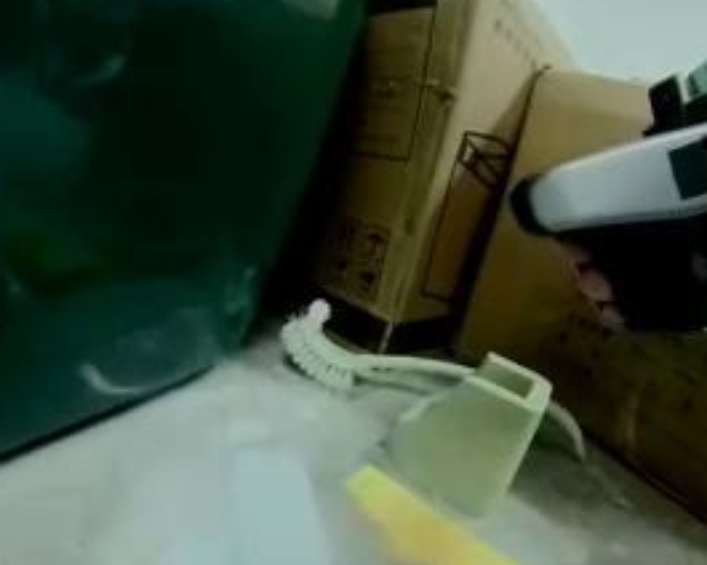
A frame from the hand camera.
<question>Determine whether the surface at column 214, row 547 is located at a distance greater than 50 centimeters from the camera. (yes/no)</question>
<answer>No.</answer>
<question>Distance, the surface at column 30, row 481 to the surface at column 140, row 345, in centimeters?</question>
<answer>13.9 centimeters.</answer>
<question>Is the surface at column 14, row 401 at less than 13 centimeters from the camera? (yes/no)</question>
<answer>No.</answer>
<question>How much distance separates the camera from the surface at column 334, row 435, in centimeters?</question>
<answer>36.5 centimeters.</answer>
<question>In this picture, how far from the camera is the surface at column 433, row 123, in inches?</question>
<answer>19.1 inches.</answer>
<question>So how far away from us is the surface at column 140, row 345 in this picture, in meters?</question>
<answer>0.299 meters.</answer>
